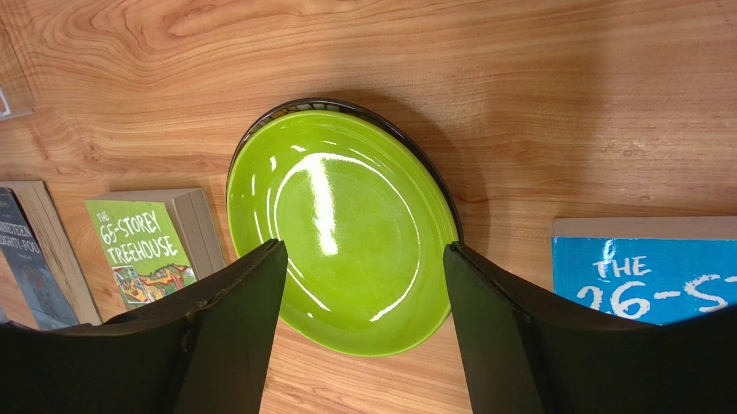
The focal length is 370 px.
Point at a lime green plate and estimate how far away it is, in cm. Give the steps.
Position in the image: (346, 215)
Edge pixels: (269, 111), (424, 340)
Span in the image = sqrt((424 - 269)^2 + (340 - 111)^2) = 277 px
Real span: about 15.3 cm
Depth = focal length * real span / span in the image = 370 * 15.3 / 277 = 20.4 cm
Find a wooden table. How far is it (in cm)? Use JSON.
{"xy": [562, 103], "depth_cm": 16.0}
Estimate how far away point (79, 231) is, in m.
0.398
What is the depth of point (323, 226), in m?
0.226
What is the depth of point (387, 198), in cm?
19.9
